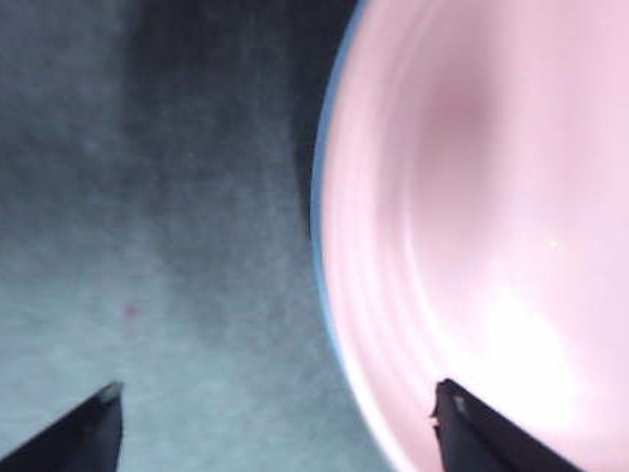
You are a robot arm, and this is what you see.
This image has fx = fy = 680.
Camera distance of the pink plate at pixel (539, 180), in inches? 7.4 in
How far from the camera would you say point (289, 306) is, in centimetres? 17.7 cm
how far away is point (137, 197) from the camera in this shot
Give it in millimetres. 163 mm
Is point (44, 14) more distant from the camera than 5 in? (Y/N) Y
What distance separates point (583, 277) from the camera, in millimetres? 195 mm
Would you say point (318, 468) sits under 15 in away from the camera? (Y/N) Y
